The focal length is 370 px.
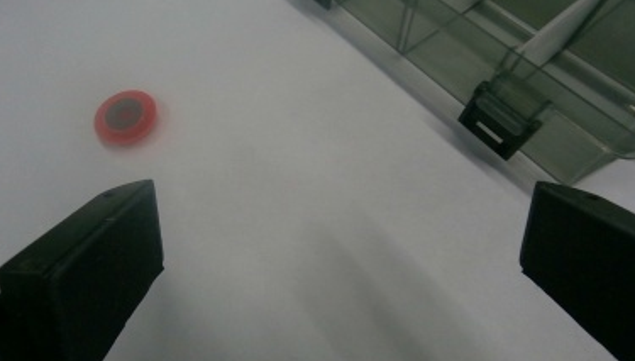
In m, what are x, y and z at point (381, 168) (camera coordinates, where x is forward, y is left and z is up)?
(0.160, -0.028, 0.005)

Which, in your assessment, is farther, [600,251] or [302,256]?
[302,256]

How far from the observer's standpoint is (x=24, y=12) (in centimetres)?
20.3

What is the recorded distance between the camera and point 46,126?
0.563ft

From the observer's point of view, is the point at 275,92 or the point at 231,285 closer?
the point at 231,285

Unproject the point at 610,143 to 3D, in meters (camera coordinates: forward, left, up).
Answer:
(0.122, -0.095, 0.012)

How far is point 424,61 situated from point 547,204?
107 millimetres

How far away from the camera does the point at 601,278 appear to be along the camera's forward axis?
0.240 ft

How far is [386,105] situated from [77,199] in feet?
0.475

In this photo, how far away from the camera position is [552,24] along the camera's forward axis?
0.445ft

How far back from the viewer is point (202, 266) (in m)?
0.144

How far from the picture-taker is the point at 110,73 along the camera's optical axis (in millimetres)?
184

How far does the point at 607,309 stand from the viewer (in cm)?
7.3

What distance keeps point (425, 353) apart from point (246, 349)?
63 millimetres

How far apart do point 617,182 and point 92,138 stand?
23.1 cm

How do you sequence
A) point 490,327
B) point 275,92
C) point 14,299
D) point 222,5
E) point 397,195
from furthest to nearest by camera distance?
1. point 222,5
2. point 275,92
3. point 397,195
4. point 490,327
5. point 14,299

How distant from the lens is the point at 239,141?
16.7 centimetres

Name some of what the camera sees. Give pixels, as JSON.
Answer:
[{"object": "ring", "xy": [127, 116]}, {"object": "box", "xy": [541, 66]}]
